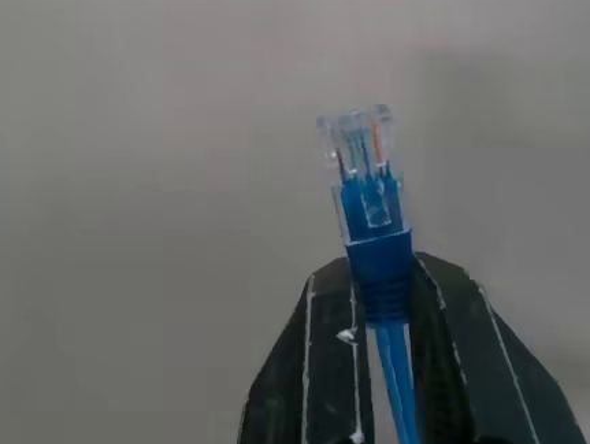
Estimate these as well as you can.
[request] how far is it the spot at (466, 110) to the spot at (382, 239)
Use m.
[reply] Measured point to point, the spot at (466, 110) and the spot at (382, 239) are 0.050 metres apart.
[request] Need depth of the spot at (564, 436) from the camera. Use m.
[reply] The range from the camera to the spot at (564, 436) is 0.059 metres.
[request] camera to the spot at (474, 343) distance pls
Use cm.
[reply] The spot at (474, 343) appears at a camera distance of 6.7 centimetres.
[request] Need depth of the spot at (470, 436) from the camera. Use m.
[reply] From the lens, the spot at (470, 436) is about 0.060 metres away.
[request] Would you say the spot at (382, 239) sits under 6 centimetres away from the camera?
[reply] no
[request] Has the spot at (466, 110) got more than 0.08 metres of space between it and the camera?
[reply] yes
